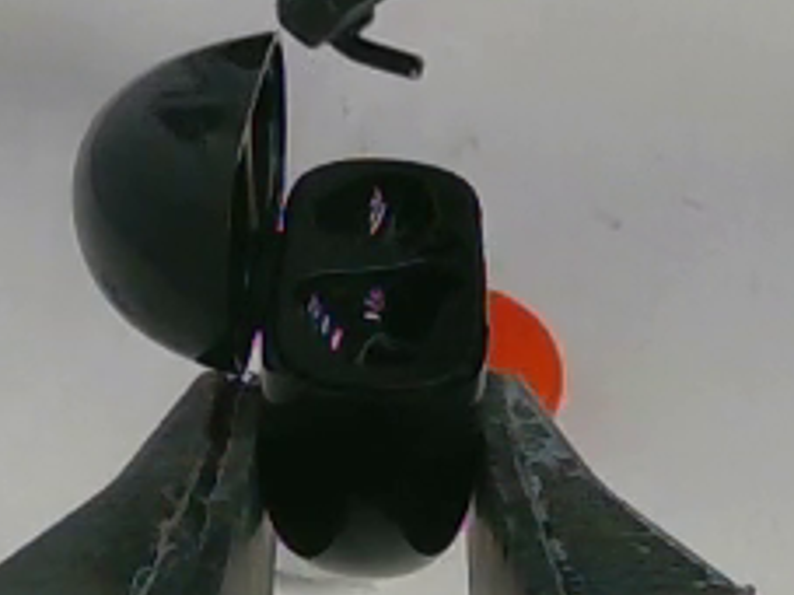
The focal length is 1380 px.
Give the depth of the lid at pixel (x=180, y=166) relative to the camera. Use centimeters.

12.5 centimeters or so.

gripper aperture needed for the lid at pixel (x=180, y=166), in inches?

0.8 inches

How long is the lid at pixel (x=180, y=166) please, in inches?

It comes to about 1.1 inches.

